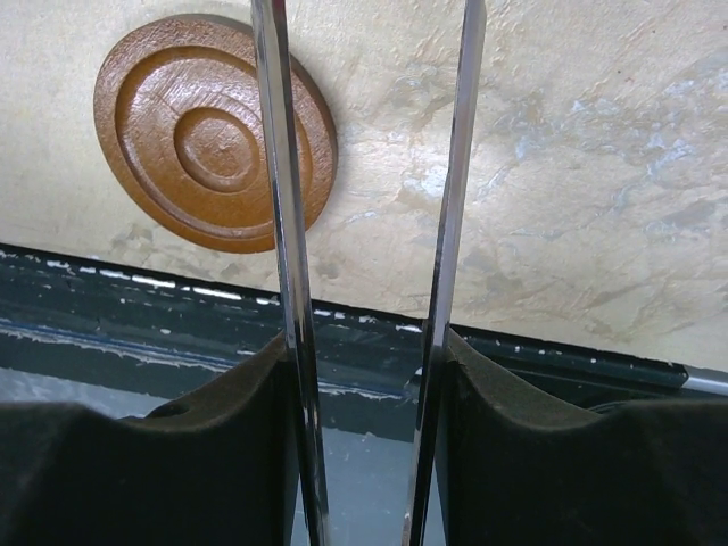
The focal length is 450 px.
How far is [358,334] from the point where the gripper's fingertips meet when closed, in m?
0.129

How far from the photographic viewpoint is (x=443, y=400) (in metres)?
0.102

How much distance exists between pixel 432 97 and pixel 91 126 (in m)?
0.162

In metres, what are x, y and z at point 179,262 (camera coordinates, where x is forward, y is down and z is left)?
(0.259, -0.010, 0.112)

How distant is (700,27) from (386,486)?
1.202 ft

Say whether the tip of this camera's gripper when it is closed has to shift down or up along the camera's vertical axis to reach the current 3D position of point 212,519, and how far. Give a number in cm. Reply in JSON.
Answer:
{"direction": "down", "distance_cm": 1.7}

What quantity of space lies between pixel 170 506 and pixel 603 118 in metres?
0.207

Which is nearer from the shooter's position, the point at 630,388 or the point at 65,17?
the point at 65,17

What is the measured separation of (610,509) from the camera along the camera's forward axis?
0.125 feet

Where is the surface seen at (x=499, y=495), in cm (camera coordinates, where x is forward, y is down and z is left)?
(6.2, 3.0, -1.8)

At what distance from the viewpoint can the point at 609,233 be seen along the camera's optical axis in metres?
0.222

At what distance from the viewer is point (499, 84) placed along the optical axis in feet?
0.604

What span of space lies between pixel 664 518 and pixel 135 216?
0.863 feet

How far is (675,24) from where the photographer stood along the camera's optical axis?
0.165m

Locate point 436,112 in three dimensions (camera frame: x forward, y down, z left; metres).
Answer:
(0.193, -0.072, -0.028)

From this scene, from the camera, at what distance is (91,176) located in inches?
9.01

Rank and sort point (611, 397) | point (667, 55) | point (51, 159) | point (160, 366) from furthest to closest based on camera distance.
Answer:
point (160, 366) → point (611, 397) → point (51, 159) → point (667, 55)

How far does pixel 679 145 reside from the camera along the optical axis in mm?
192

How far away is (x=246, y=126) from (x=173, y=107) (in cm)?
3.2

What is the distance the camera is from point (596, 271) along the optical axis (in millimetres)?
236

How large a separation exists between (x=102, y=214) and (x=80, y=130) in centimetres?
4.7

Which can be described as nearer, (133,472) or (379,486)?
(133,472)

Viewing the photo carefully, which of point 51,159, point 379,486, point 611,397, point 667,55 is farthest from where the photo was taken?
point 379,486

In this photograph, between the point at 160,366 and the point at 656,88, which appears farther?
the point at 160,366

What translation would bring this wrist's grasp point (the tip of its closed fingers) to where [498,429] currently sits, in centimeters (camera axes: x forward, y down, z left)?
(-8.9, 0.5, -1.8)

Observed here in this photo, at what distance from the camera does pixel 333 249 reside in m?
0.244

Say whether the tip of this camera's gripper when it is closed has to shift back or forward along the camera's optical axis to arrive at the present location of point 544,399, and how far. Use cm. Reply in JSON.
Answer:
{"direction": "back", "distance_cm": 6.9}
